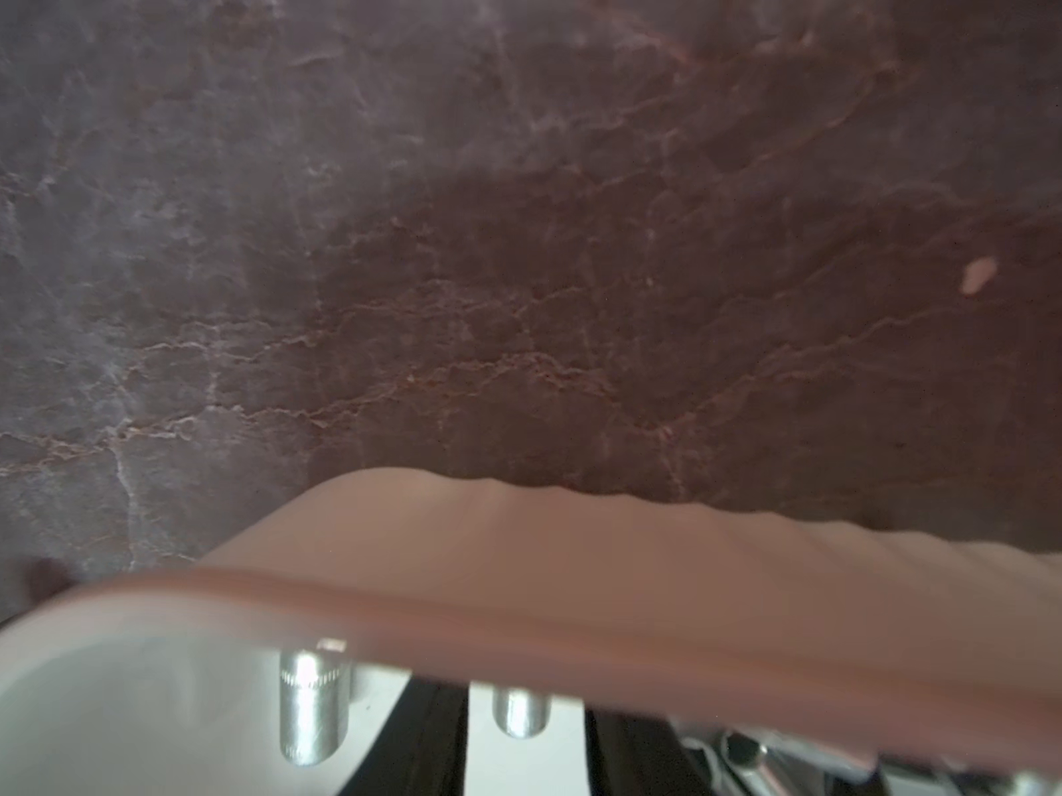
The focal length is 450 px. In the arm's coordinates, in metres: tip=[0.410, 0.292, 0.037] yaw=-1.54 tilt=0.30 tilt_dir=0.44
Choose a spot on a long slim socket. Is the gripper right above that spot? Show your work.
Long slim socket: at (312, 672)
Spot straight below the gripper: (532, 582)
Error right in the picture ~ -0.053 m
Error up in the picture ~ -0.016 m
Picture right, in the arm's axes = (cos(yaw), sin(yaw)) = (cos(-1.54), sin(-1.54)) = (0.031, -1.000)
Picture up, in the arm's axes = (-sin(yaw), cos(yaw)) = (1.000, 0.031)
Move = error right * picture right + error up * picture up = -0.053 * (0.031, -1.000) + (-0.016) * (1.000, 0.031) = (-0.018, 0.053) m
Goal = tip + move = (0.410, 0.292) + (-0.018, 0.053) = (0.392, 0.345) m
Length of the move = sqrt((-0.018)**2 + 0.053**2) = 0.056 m
Lined up (within 0.02 m)? 0.056 >= 0.02, so no
